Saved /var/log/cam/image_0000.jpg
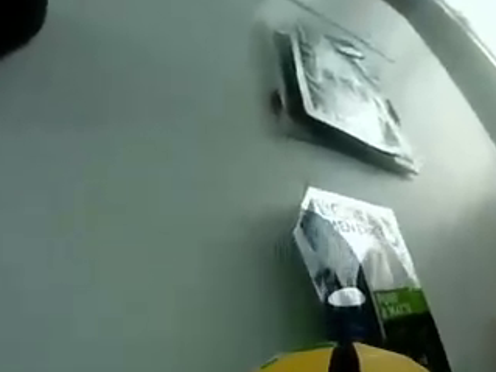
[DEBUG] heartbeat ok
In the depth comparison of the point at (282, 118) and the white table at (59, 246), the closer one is the white table at (59, 246).
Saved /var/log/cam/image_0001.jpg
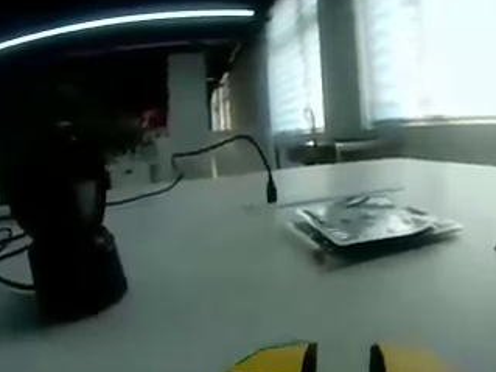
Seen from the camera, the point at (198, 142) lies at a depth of 529.2 cm.
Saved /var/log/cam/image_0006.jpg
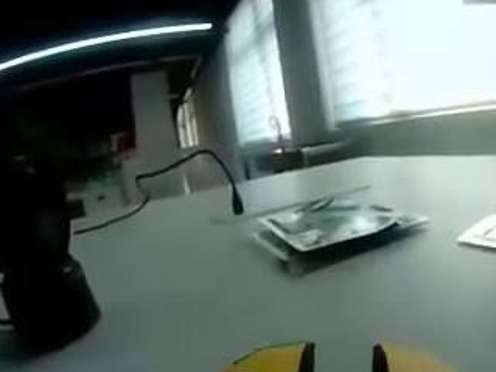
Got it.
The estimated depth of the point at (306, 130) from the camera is 250.7 cm.
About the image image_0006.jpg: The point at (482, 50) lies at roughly 106.9 cm from the camera.
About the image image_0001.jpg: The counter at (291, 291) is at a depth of 26.0 cm.
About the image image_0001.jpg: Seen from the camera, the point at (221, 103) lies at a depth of 548.1 cm.
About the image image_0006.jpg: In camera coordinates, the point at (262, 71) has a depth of 316.8 cm.
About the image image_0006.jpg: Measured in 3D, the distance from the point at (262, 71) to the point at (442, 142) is 216.7 cm.
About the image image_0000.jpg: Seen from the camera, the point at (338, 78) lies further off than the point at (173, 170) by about 11.3 cm.
